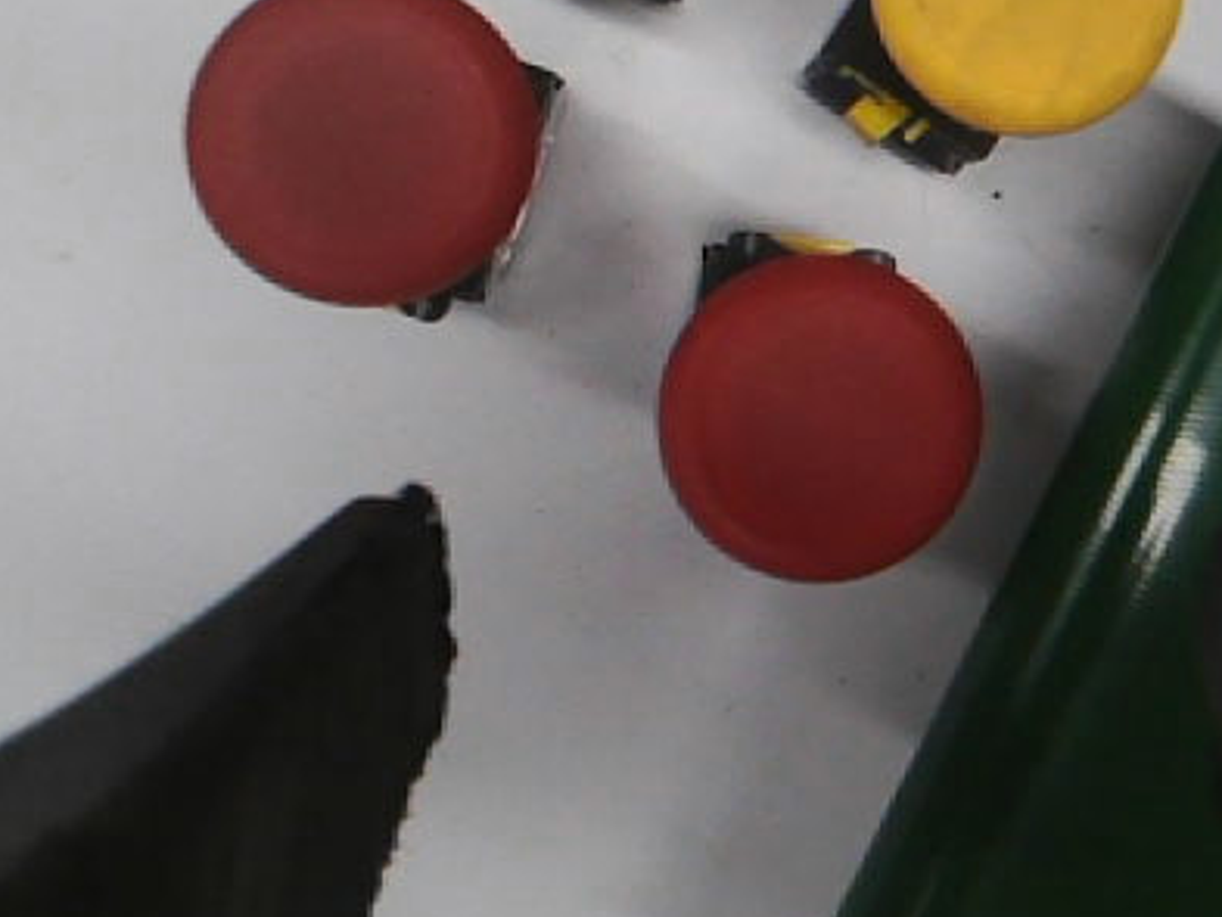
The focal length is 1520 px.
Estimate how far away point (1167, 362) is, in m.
0.19
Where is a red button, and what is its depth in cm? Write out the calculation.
Location: (365, 119)
Endpoints: (188, 138), (539, 138)
Size in the image = 539 - 188 = 351 px
Actual size ≈ 3.8 cm
Distance from the camera = focal length × actual size / size in the image = 1520 × 3.8 / 351 = 16.5 cm
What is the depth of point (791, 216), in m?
0.25
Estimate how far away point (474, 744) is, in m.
0.24
